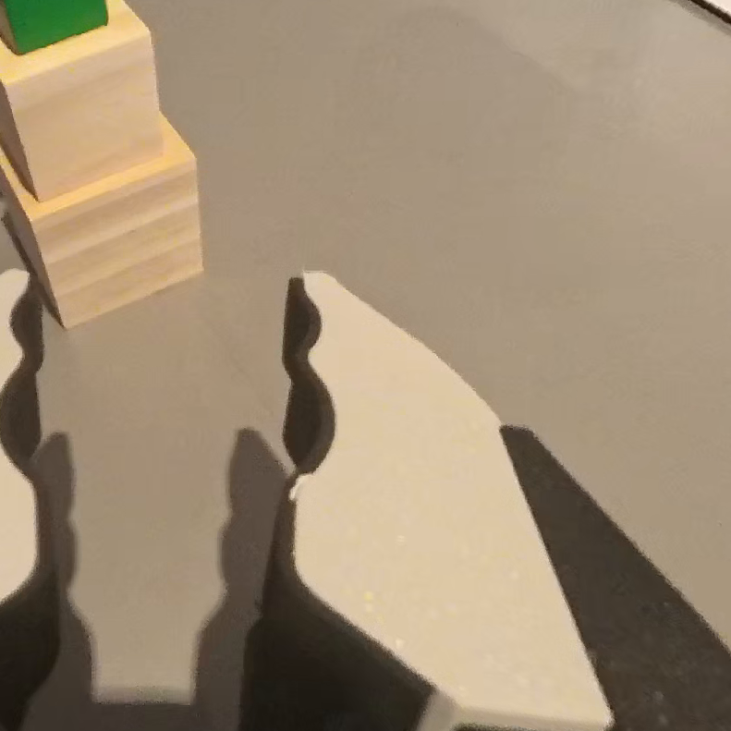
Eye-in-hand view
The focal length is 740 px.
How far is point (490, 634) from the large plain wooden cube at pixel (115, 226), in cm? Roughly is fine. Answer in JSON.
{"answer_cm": 17}
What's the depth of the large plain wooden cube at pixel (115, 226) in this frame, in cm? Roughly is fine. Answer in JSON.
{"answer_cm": 20}
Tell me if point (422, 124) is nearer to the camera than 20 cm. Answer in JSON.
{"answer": false}
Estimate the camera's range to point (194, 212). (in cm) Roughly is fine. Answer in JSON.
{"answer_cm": 22}
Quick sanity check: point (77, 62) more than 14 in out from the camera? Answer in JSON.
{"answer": false}
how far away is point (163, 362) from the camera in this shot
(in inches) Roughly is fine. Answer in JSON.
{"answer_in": 9}
